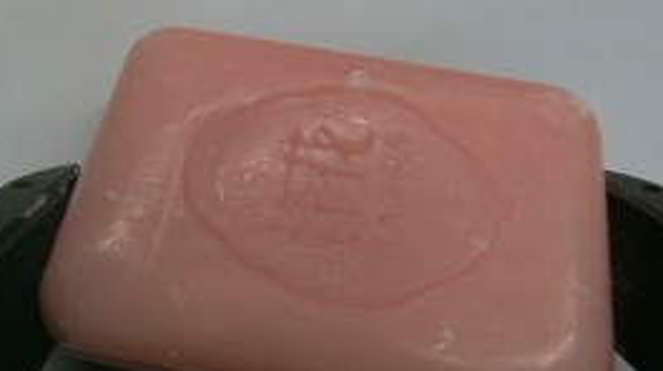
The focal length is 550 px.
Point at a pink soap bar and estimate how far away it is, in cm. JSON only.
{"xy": [330, 246], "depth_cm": 6.9}
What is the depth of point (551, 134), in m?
0.08
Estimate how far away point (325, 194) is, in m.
0.07
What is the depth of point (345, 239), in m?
0.07
